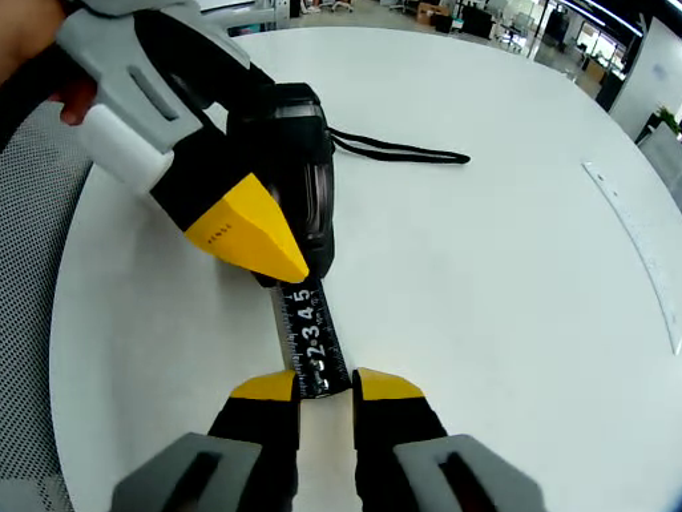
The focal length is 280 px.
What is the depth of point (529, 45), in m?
3.103
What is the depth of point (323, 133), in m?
0.105
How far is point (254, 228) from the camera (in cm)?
9.0
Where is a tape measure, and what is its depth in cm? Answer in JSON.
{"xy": [311, 342], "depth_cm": 12.2}
